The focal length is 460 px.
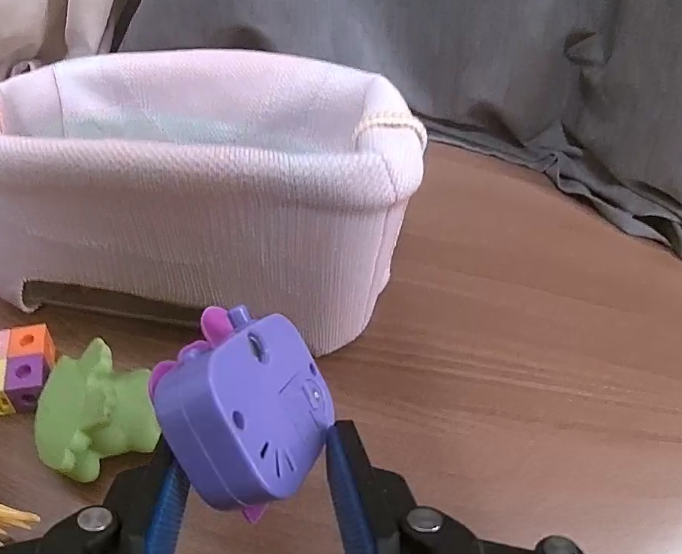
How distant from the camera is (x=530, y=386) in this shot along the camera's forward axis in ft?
0.804

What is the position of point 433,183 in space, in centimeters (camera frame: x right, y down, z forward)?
(8.8, -8.7, 42.0)

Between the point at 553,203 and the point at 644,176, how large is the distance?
0.366ft

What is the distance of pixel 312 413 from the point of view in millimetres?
116

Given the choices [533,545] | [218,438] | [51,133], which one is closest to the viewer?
[218,438]

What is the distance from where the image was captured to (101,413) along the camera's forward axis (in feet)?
0.461

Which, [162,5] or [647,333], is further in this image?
[162,5]

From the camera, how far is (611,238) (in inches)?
16.35

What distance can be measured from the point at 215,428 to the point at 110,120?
9.88 inches

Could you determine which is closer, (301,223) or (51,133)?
(301,223)

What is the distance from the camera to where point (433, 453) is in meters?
0.202

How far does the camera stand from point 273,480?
9.0 cm

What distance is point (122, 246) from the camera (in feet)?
0.588

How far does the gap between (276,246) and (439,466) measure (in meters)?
0.123

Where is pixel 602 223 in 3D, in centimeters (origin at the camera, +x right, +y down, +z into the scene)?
(28.6, -6.1, 44.0)

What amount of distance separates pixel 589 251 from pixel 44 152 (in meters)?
0.416

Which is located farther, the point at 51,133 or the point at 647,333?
the point at 647,333

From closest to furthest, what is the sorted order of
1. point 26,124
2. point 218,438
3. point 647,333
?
1. point 218,438
2. point 26,124
3. point 647,333

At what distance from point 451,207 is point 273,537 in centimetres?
30.6

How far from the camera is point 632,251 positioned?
40.6cm

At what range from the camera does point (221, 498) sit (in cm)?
8.7

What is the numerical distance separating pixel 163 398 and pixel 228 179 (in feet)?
0.283

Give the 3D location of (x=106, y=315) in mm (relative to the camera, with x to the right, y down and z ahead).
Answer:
(-128, 20, 229)
